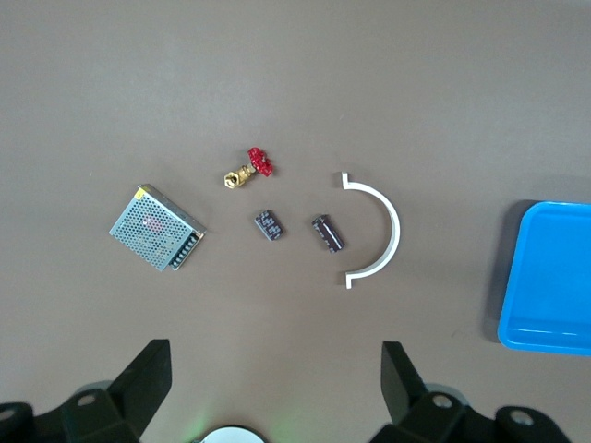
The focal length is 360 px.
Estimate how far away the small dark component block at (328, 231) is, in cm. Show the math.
Physical span ≈ 6.6 cm
Endpoints: (318, 216), (340, 250)
Span in the image = sqrt((340 - 318)^2 + (250 - 216)^2) = 40 px
Distance = focal length * physical span / span in the image = 360 * 6.6 / 40 = 59.4 cm
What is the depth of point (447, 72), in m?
0.556
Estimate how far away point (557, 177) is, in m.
0.586
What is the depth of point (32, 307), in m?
0.672
